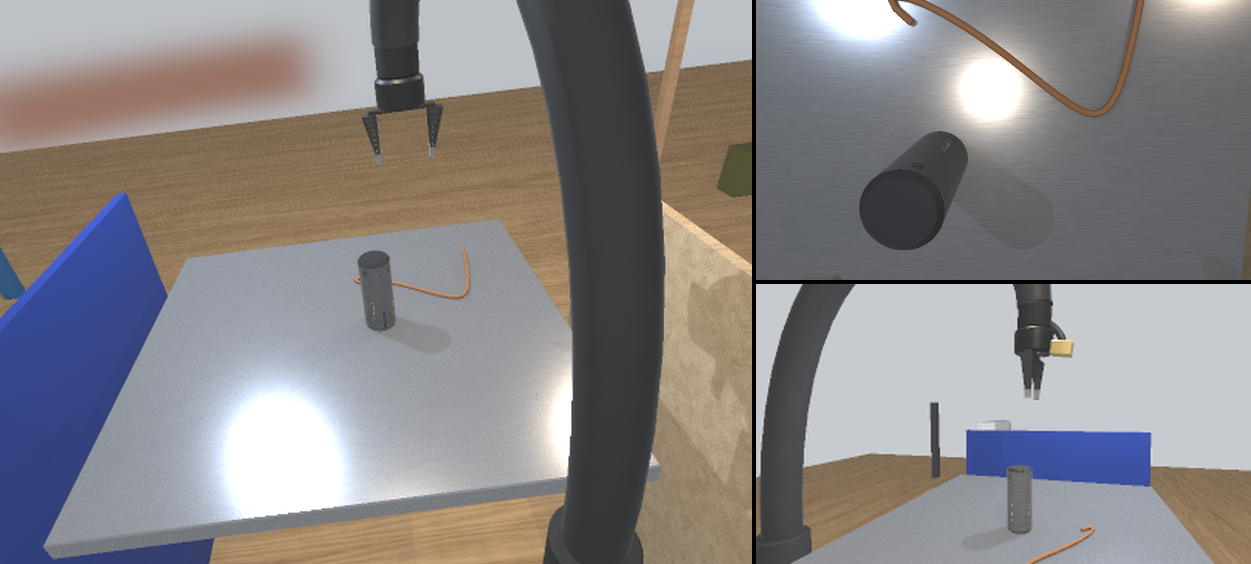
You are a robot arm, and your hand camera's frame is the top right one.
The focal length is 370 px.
Query: the camera and pixel (1054, 248) less than 8 inches apart? Write 1 for yes and 0 for no.
Result: 0
Query: How far away does pixel (1157, 132) sit from the point where this was shot in inches?
Result: 13.8 inches
Query: Can you see whether pixel (1069, 32) or the can at (914, 193) is farther from the camera?
Result: Pixel (1069, 32)
Query: Distance between the can at (914, 193) and pixel (1069, 32) please
Use inches.
Result: 8.0 inches
